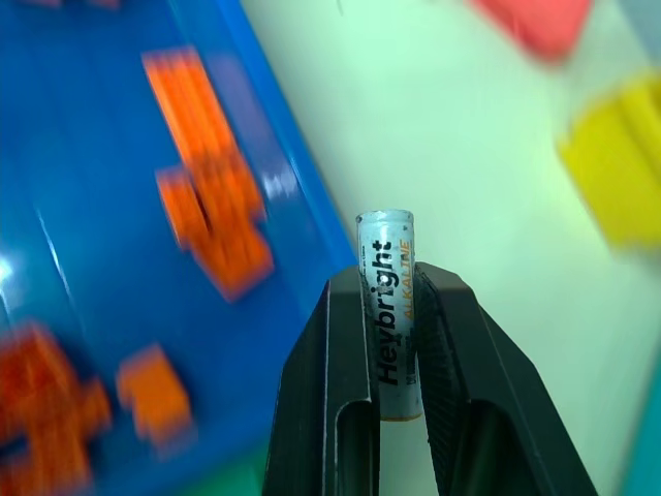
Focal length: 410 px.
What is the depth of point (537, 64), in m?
0.361
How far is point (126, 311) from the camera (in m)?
0.189
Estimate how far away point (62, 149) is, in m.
0.200
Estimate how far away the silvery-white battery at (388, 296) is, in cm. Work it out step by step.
Physical size ≈ 4.4 cm
Edges: (384, 211), (394, 420)
Size in pixels = √((394 - 384)² + (420 - 211)²) = 209 px
Depth = focal length · physical size / size in pixels = 410 · 4.4 / 209 = 8.6 cm
